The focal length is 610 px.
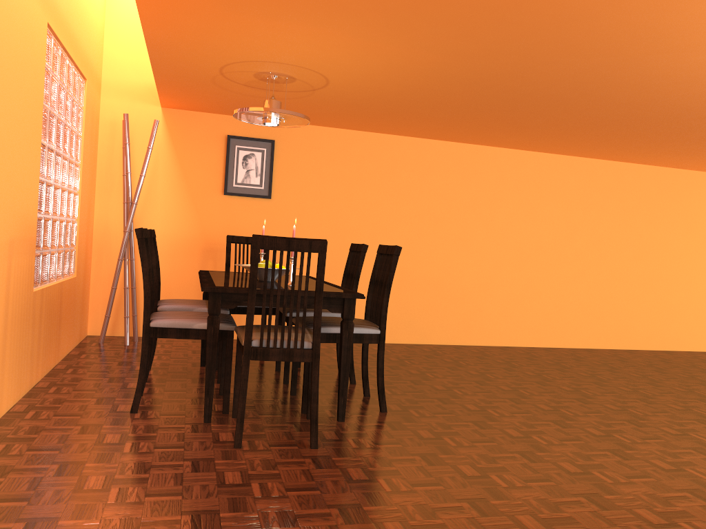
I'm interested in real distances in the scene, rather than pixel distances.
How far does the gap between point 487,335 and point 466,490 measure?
11.1ft

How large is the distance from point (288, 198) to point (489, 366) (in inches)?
78.1

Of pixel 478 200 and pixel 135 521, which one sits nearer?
pixel 135 521

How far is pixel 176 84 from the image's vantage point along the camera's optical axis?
3806 millimetres

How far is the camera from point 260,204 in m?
4.75

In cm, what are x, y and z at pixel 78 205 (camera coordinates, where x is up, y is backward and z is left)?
(37, -388, 174)

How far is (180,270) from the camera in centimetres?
462

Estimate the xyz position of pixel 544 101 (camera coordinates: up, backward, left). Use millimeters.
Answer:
(965, -3618, -1132)

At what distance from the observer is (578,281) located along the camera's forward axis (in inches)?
216

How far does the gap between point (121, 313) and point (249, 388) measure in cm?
179

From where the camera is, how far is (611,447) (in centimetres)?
261

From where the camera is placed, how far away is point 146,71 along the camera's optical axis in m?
4.50

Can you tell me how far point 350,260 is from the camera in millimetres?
3717

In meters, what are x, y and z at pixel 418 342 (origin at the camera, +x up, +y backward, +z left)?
(-0.66, -5.13, -0.55)

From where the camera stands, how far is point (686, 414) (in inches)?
130

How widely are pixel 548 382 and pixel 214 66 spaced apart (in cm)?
278

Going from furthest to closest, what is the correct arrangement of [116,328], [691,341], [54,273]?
1. [691,341]
2. [116,328]
3. [54,273]

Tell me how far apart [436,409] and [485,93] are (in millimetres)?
1810

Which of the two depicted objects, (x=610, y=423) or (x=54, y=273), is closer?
(x=610, y=423)

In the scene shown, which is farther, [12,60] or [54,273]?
[54,273]

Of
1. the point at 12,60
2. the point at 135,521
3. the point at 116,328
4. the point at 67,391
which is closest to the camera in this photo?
the point at 135,521

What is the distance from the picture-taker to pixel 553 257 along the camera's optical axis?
542 cm

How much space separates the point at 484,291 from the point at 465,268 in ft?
0.89
